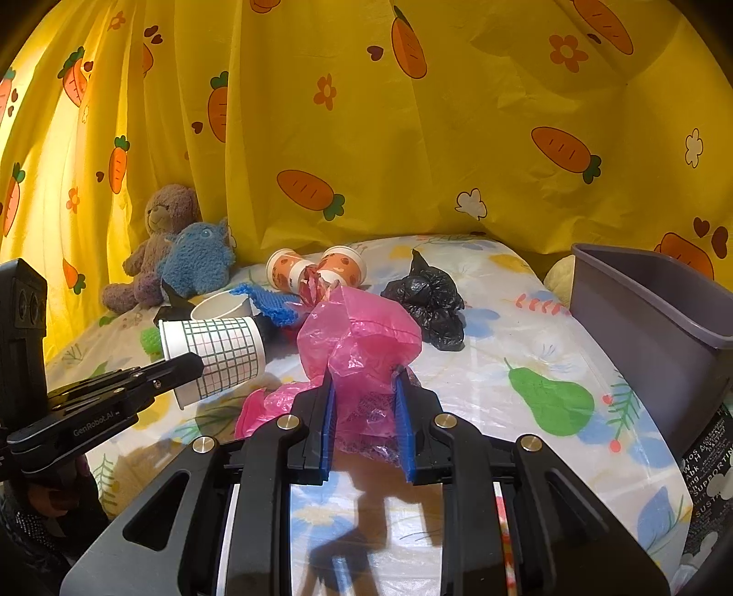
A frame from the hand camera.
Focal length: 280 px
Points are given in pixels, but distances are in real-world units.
[request] How far are the spot at (365, 525) and the spot at (346, 253) from each other? Roughly is fine. Say it as you would aloud.
[reply] thirty-three centimetres
[request] What distance is the spot at (442, 244) from the camera at? Roughly is fine. Say it as you would aloud.
[reply] forty-nine centimetres
[request] From the camera, how far is the spot at (365, 525)? Roughly is fine. Say it as you would aloud.
[reply] twelve centimetres
[request] Depth estimate for the spot at (346, 253), please. Roughly is fine. Say it as you would aloud.
[reply] forty centimetres
